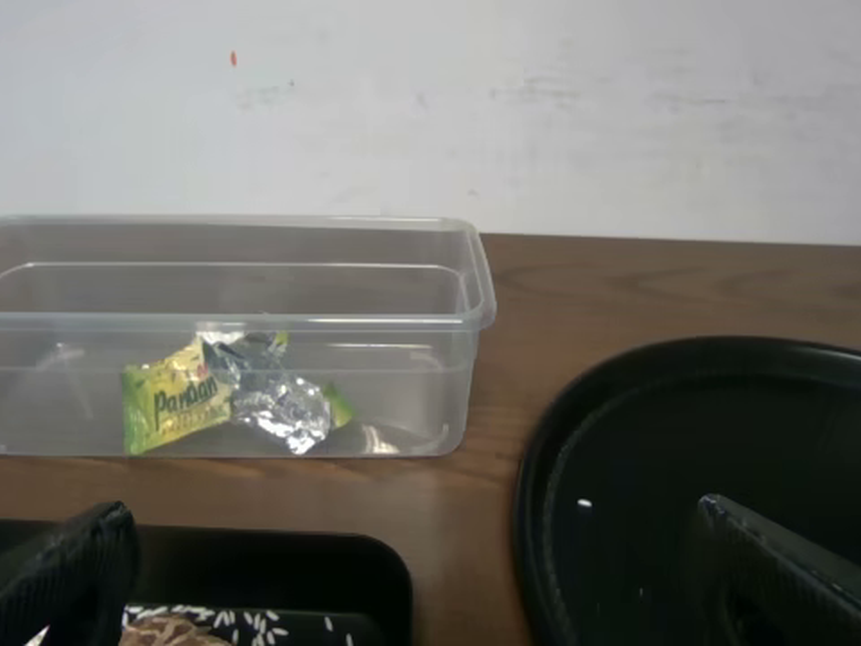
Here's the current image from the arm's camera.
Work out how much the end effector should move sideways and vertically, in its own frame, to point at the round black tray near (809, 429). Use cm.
right: 24.4 cm and down: 14.2 cm
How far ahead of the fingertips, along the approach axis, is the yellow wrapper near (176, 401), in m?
approx. 0.185 m
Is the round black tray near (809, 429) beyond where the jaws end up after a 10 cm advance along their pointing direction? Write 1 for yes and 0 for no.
1
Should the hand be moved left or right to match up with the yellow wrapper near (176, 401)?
left
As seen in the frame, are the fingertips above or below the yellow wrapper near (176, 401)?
below
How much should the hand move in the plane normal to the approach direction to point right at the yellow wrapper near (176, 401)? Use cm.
left: 12.4 cm and down: 9.8 cm
